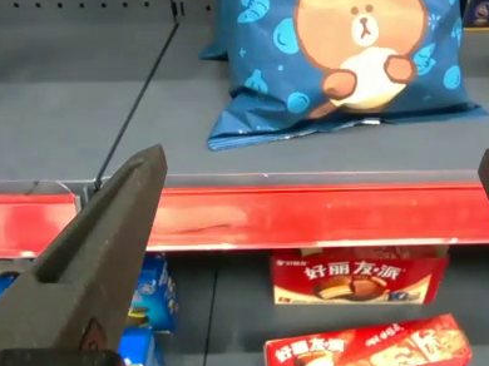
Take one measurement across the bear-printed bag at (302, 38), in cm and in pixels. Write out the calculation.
Physical span ≈ 22.1 cm
Opposite edges: (215, 50), (459, 18)
Span in the image = √((459 - 215)² + (50 - 18)²) = 246 px
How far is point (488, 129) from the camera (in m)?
0.320
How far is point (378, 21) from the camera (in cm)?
28.1
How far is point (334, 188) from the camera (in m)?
0.265
